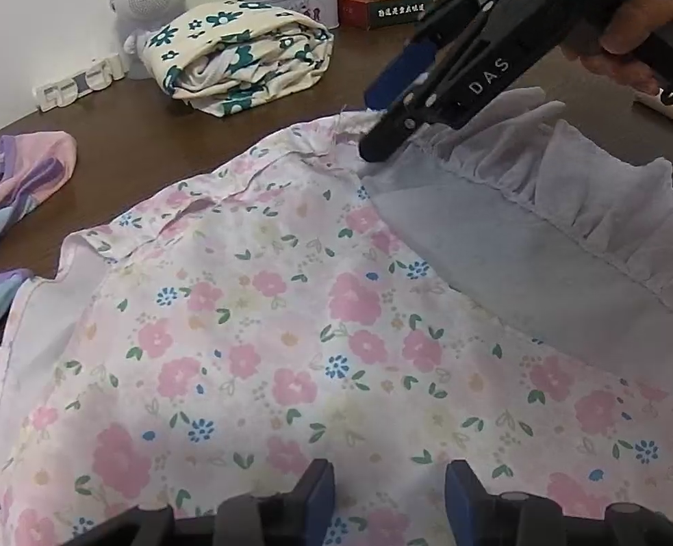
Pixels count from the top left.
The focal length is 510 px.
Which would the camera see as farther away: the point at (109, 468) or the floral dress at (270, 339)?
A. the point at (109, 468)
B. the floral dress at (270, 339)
B. the floral dress at (270, 339)
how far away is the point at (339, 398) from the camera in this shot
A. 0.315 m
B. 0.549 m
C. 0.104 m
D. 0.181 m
D. 0.181 m
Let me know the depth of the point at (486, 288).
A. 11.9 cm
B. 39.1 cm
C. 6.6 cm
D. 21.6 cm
D. 21.6 cm
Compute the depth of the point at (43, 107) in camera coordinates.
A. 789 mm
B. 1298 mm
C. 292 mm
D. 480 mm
D. 480 mm
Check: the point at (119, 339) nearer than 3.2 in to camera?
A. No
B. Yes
A. No
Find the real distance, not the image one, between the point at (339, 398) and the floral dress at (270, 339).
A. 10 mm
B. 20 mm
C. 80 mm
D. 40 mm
D. 40 mm
